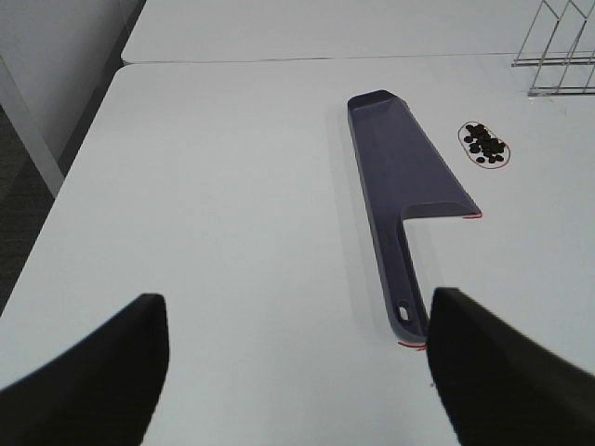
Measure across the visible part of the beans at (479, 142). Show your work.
True size ≈ 4.6 cm
Edges: (464, 140), (506, 147)
Size in pixels = sqrt((506 - 464)^2 + (147 - 140)^2) = 43 px
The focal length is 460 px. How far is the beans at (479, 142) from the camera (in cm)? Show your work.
Distance = focal length * true size / size in pixels = 460 * 4.6 / 43 = 49.2 cm
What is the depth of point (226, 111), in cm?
58.5
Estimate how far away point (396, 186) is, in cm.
49.0
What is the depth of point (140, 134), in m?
0.56
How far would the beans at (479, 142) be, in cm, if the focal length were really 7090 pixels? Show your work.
Distance = focal length * true size / size in pixels = 7090 * 4.6 / 43 = 758.5 cm
